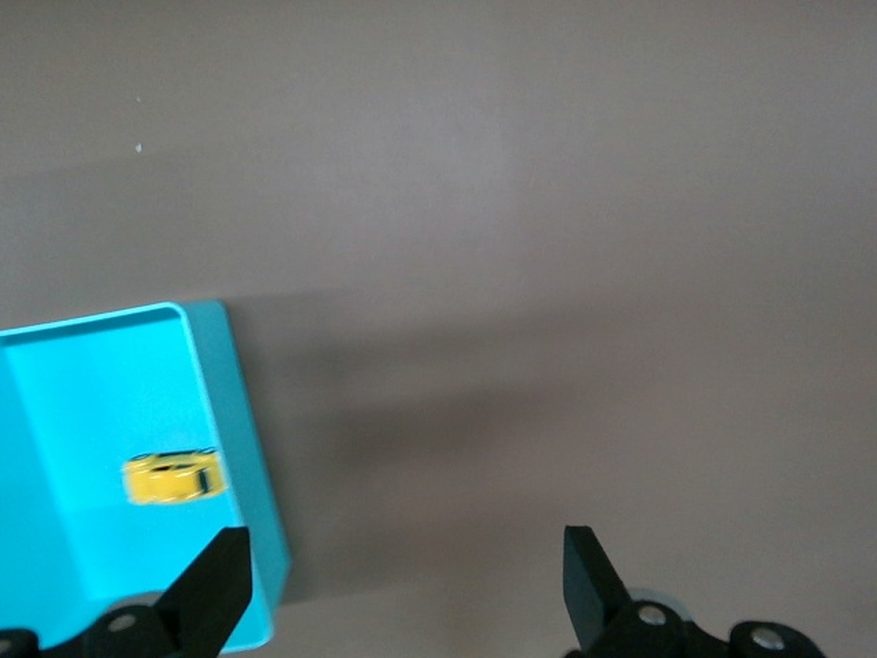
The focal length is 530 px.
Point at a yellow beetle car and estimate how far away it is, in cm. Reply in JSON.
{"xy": [166, 479], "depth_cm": 49.0}
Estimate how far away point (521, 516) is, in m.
0.556
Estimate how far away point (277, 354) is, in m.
0.514
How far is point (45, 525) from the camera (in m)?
0.519
